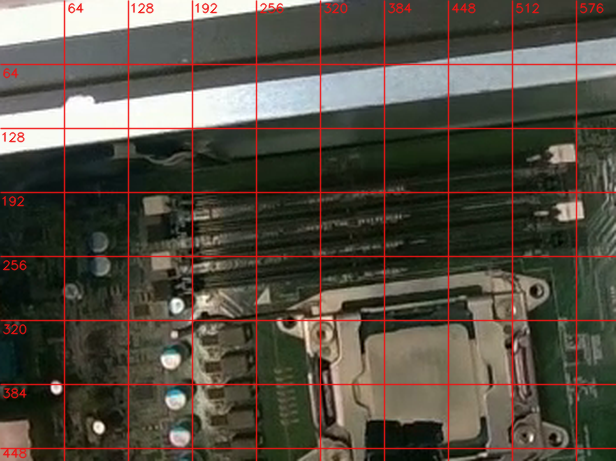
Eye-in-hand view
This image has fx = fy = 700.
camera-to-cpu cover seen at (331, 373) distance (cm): 26.3
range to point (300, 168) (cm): 26.7
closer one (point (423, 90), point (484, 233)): point (423, 90)
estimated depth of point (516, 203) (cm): 25.7
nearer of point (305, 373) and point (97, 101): point (97, 101)
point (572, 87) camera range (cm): 11.8
